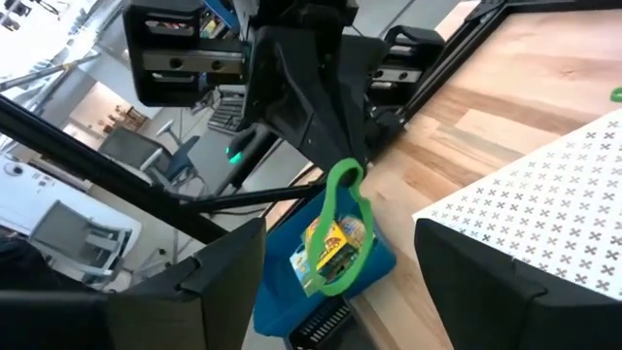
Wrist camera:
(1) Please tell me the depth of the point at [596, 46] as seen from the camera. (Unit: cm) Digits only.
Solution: 46.9
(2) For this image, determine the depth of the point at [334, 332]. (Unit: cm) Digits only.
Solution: 47.4
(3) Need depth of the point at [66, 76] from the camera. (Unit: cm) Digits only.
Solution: 438.7
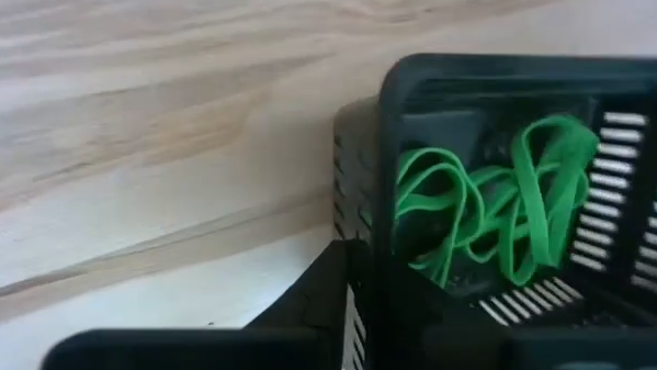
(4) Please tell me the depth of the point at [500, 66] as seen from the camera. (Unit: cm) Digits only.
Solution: 8.1
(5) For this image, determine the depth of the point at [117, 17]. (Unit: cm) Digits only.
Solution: 9.5
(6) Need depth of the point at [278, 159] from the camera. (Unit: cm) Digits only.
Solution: 12.3
